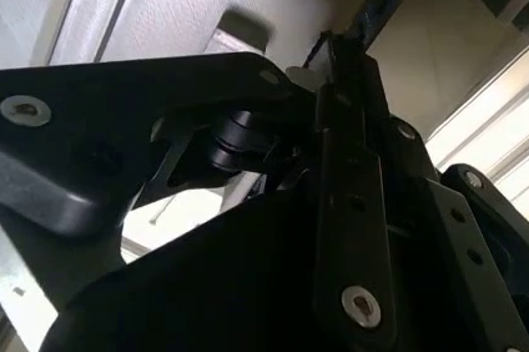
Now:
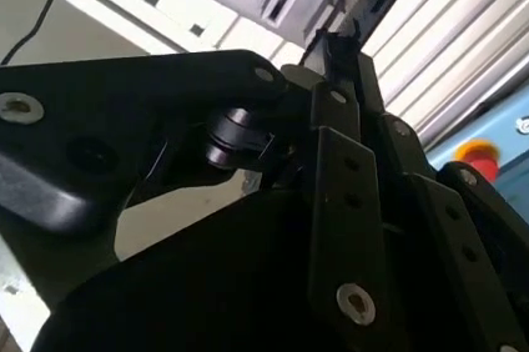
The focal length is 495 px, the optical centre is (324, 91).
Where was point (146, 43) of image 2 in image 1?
hidden
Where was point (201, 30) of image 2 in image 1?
hidden
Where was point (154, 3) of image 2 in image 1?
hidden
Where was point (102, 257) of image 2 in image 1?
on the gripper
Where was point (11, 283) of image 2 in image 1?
on the gripper
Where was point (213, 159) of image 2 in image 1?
on the gripper
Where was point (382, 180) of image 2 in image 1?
on the gripper
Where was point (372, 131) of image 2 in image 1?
on the gripper
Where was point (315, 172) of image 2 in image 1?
on the gripper
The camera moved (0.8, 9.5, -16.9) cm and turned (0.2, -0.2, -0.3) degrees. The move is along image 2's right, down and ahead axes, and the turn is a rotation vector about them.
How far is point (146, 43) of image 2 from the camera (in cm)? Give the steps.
Same point in image 1: hidden, so can't triangulate
Depth by eye ~ 38.6 cm
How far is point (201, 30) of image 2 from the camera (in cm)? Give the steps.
Same point in image 1: hidden, so can't triangulate
Depth by eye ~ 38.2 cm
